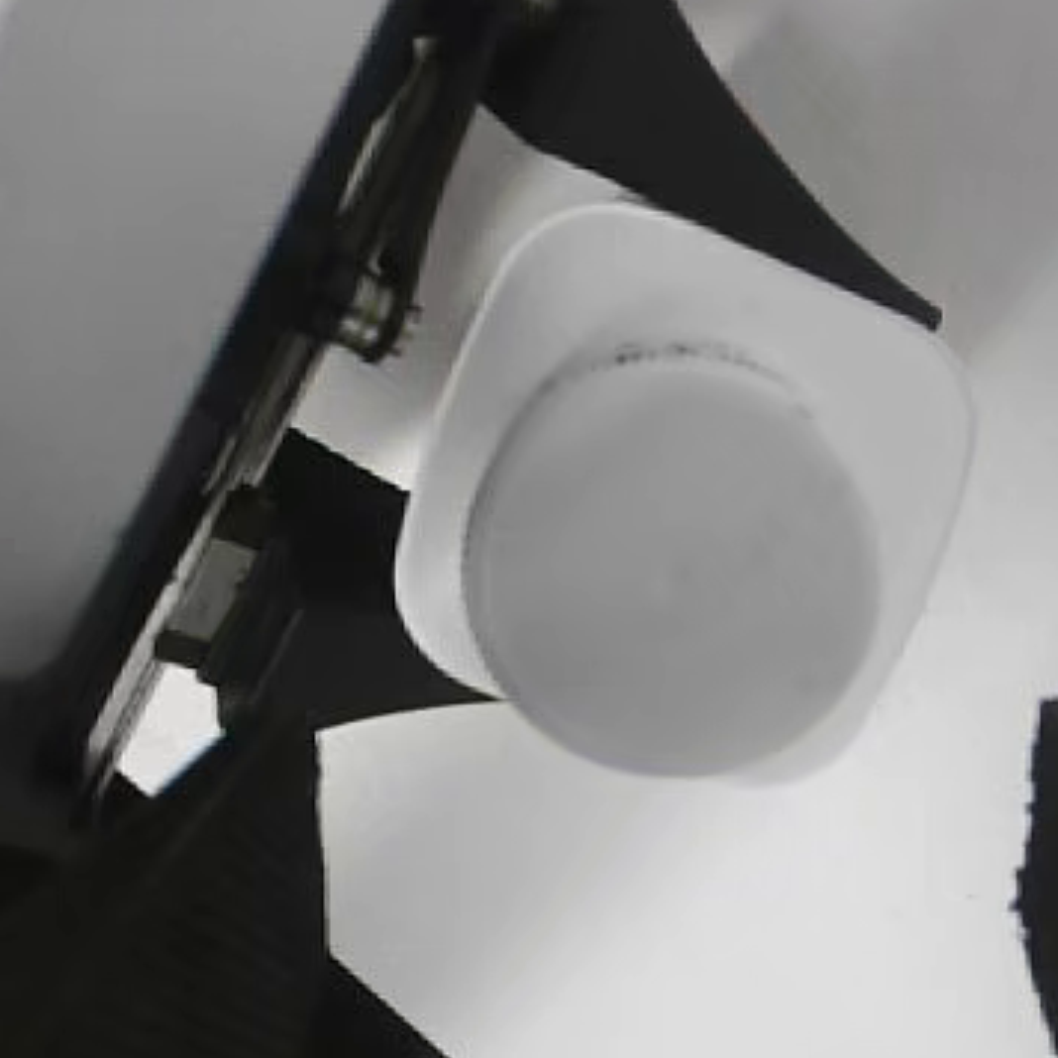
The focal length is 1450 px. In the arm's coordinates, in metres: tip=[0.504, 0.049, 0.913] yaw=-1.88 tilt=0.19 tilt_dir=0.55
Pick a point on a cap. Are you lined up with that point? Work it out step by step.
Cap: at (670, 563)
Spot straight below the gripper: (707, 698)
Gap right in the image ≈ -0.003 m
Gap up in the image ≈ 0.014 m
Image right, in the arm's axes = (cos(yaw), sin(yaw)) = (cos(-1.88), sin(-1.88)) = (-0.304, -0.953)
Image up, in the arm's axes = (-sin(yaw), cos(yaw)) = (0.953, -0.304)
Move = gap right × image right + gap up × image up = -0.003 × (-0.304, -0.953) + 0.014 × (0.953, -0.304) = (0.014, -0.001) m
Target = tip + move = (0.504, 0.049) + (0.014, -0.001) = (0.518, 0.048) m
Length of the move = √(0.014² + (-0.001)²) = 0.014 m
Lined up (within 0.02 m)? 0.014 < 0.02, so yes
